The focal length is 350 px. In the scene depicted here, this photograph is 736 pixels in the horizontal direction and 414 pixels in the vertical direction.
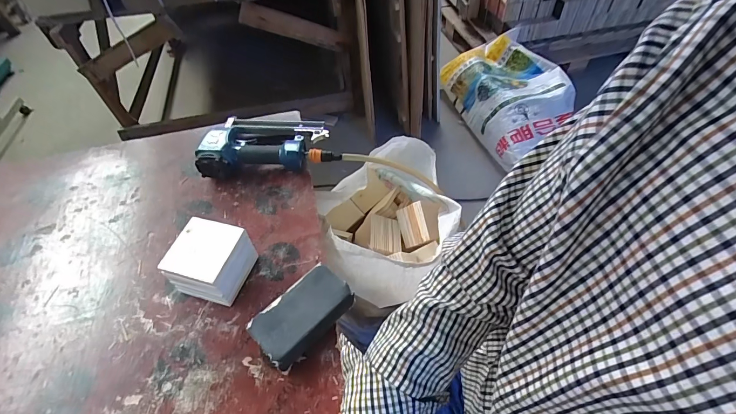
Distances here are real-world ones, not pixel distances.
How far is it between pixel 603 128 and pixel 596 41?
216.1 cm

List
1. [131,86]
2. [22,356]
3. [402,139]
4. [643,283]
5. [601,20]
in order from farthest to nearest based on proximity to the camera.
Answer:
[601,20]
[131,86]
[402,139]
[22,356]
[643,283]

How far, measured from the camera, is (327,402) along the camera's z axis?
43.8 centimetres

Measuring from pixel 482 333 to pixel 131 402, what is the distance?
44.6 cm

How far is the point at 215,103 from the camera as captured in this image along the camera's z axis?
1.877m

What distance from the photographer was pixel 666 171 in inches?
7.54

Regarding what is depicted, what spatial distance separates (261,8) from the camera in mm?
1151

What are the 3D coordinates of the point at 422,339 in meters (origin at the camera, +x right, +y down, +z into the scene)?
(0.054, 0.131, 0.343)

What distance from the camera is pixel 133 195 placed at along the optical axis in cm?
64.9

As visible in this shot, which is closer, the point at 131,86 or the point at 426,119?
the point at 131,86

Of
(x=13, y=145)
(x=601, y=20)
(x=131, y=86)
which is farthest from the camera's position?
(x=601, y=20)

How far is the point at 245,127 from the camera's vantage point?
2.340 ft

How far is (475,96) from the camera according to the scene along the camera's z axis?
1.592 metres

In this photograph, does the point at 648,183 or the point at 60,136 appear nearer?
the point at 648,183

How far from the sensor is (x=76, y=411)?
17.28 inches

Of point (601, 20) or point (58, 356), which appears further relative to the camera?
point (601, 20)

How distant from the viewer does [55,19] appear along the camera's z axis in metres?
1.071

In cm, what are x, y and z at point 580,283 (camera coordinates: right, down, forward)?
(14.3, 5.2, 23.4)

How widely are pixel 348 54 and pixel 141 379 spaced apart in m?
1.369

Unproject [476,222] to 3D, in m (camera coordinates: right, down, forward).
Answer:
(0.097, 0.014, 0.311)

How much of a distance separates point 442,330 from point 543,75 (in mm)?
1561

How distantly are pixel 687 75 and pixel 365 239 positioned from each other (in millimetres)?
646

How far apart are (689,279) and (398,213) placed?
624mm
